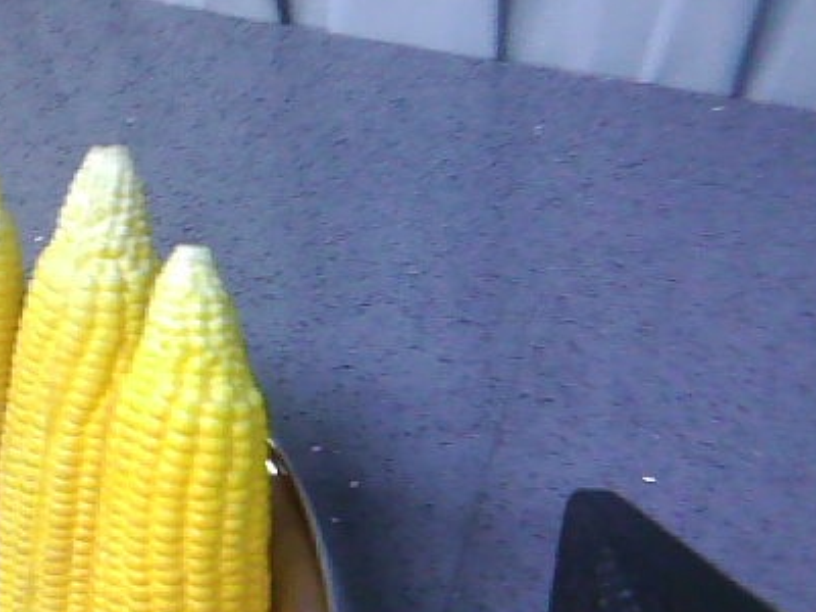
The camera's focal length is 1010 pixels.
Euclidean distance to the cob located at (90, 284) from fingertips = 15.8 cm.
